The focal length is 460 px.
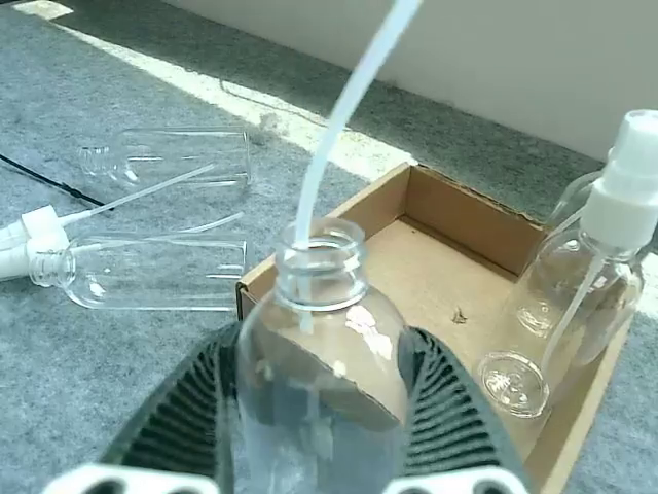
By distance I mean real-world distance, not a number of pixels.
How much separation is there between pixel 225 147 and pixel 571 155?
11.84 inches

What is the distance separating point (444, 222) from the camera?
1.004 feet

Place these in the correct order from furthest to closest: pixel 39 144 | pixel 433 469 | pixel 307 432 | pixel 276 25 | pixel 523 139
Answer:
pixel 276 25 → pixel 523 139 → pixel 39 144 → pixel 307 432 → pixel 433 469

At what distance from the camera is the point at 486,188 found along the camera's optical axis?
0.365 meters

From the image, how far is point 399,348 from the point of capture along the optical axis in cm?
10.7

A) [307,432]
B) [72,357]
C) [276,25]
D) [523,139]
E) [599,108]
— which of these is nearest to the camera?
[307,432]

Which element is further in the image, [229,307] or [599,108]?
[599,108]

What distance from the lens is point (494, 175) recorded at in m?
0.380

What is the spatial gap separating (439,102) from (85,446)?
0.412 metres

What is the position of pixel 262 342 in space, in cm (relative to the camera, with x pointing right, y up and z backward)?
(-1.8, -2.1, -10.5)

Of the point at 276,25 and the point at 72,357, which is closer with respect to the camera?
the point at 72,357

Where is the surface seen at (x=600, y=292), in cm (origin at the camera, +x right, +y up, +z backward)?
(9.6, -1.7, -17.2)

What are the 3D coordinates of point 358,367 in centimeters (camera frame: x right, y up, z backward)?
(0.4, -2.6, -10.1)

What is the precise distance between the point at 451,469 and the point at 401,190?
0.800 ft

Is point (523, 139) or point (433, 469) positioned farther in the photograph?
point (523, 139)

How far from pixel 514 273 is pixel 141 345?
22.0 centimetres

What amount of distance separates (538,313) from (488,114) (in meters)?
0.302

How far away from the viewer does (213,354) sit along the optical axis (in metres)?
0.107

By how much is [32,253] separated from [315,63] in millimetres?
356

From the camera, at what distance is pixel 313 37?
51.0cm

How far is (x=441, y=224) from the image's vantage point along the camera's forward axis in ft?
1.013

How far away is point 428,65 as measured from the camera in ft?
1.494

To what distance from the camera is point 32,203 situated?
0.996 feet
